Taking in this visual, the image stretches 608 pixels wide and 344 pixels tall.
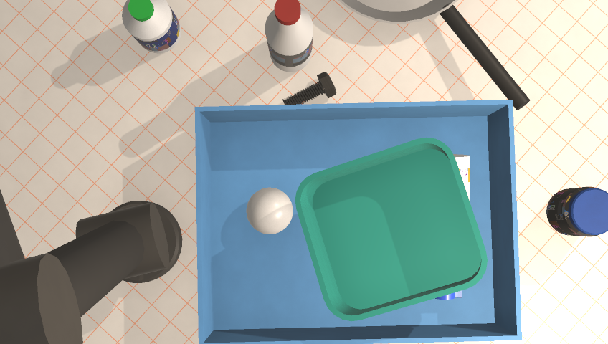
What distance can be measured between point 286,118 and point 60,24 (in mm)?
350

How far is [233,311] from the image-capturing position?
3.649ft

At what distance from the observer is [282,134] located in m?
1.13

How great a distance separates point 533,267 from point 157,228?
52.0cm

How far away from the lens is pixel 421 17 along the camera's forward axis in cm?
109.6

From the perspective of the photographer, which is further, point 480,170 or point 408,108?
point 480,170

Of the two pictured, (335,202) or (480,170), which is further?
(480,170)

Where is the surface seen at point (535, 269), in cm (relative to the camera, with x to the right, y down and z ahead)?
(32.3, 13.5, 111.9)

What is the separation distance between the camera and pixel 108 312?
1.11m

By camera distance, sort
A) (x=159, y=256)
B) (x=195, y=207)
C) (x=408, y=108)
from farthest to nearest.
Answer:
(x=195, y=207), (x=408, y=108), (x=159, y=256)

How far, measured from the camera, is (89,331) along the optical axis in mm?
1114

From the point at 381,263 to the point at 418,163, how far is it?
13.5cm

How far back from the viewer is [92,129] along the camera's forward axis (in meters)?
1.13

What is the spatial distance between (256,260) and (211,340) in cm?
14.3

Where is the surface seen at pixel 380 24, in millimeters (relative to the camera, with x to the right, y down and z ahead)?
(108, -210, 1138)

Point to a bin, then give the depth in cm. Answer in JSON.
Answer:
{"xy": [391, 230], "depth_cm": 101.4}

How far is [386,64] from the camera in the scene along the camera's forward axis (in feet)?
3.72

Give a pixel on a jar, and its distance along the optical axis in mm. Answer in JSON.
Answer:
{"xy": [578, 211], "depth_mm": 1020}

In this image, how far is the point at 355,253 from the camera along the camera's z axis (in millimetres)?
1022
